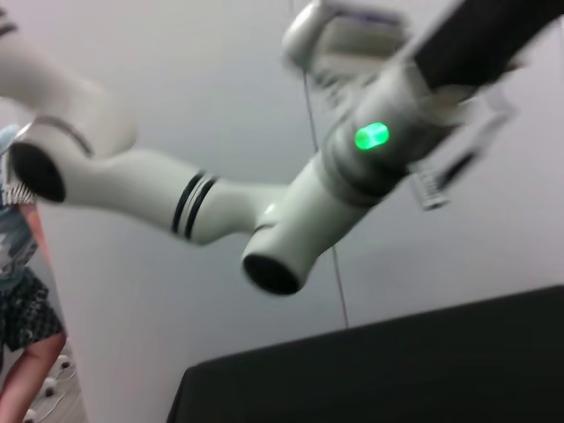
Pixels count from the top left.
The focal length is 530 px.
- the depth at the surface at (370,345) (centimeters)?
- Looks like 70.7 centimeters.
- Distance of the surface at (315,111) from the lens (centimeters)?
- I'd say 75.2 centimeters.
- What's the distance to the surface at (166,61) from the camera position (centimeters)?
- Approximately 73.3 centimeters.
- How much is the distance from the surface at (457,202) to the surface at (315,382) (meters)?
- Around 0.339 meters.
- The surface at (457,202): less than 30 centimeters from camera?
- no
